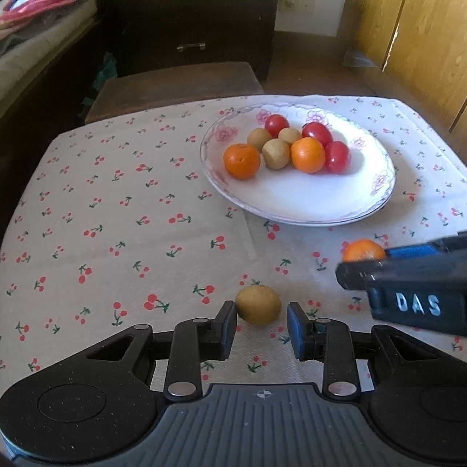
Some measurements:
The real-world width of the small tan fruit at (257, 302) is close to 0.028 m.
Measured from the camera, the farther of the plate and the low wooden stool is the low wooden stool.
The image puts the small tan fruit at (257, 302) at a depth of 0.156 m.
